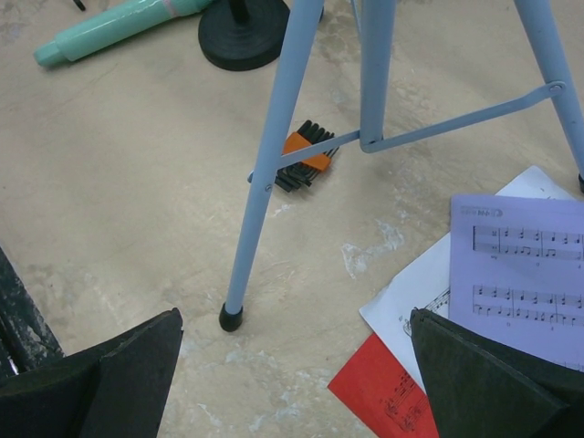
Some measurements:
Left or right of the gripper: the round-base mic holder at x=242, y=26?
left
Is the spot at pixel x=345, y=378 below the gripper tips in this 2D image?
yes
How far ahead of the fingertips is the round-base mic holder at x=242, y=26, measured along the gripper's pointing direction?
39 cm
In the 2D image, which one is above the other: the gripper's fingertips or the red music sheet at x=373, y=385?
the gripper's fingertips
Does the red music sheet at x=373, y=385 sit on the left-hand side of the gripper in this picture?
no
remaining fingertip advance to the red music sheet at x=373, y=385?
6 cm
